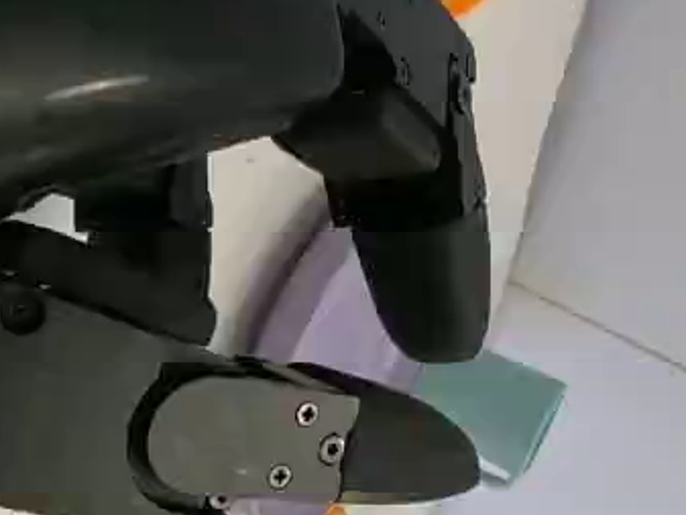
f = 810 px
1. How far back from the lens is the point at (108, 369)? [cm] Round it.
9 cm
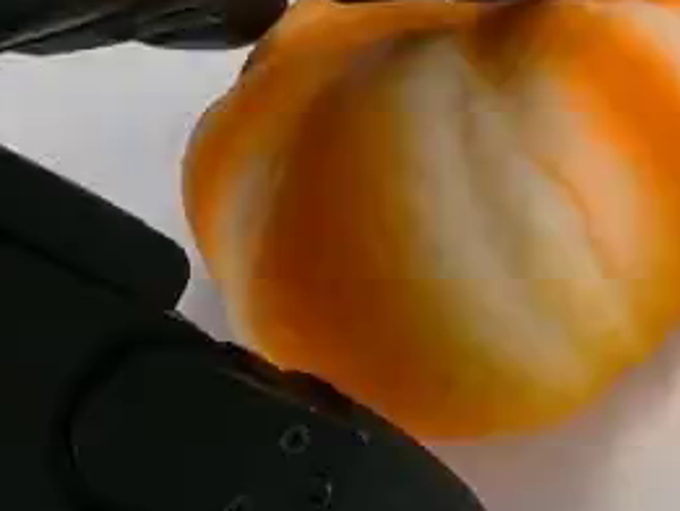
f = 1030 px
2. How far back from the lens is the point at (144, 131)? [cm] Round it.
26 cm
